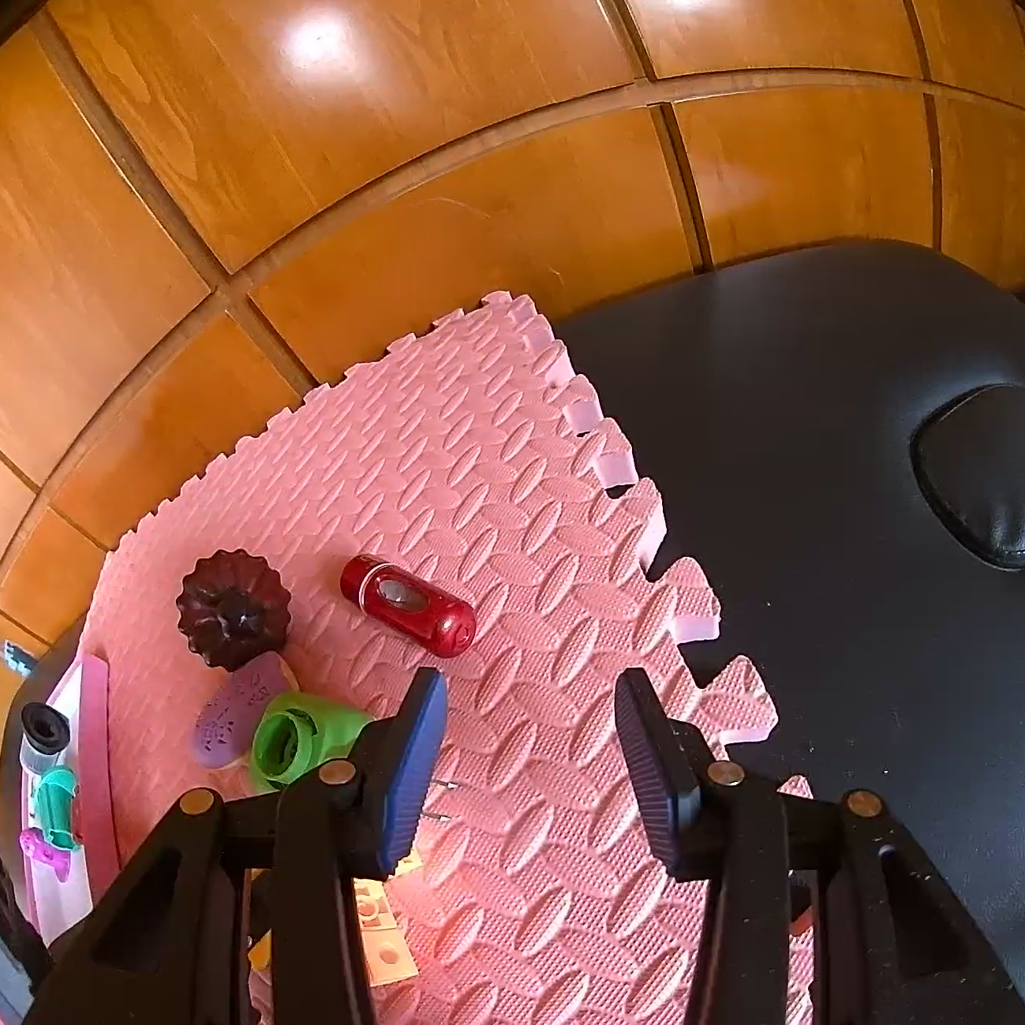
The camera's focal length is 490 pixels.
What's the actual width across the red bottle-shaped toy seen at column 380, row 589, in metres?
0.023 m.
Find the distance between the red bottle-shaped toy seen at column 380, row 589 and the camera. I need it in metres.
0.197 m.
